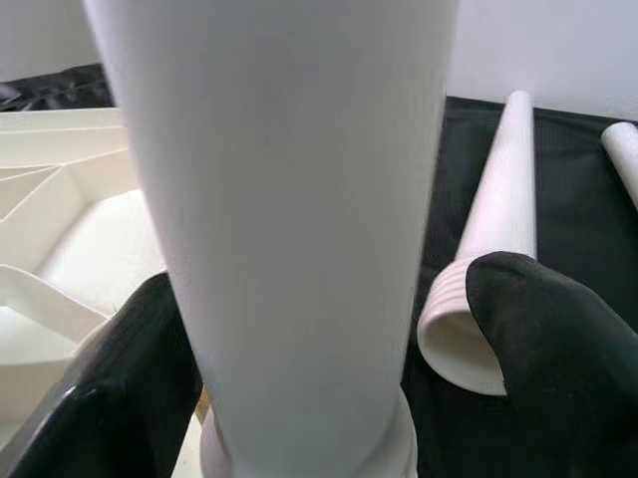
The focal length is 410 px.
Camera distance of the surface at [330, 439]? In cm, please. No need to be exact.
7 cm
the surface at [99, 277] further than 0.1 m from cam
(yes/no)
yes
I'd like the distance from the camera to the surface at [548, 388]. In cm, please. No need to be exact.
7 cm
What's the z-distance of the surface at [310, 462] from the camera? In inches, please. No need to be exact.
3 in
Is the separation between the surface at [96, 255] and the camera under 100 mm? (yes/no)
no
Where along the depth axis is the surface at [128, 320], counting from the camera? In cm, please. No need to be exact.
7 cm
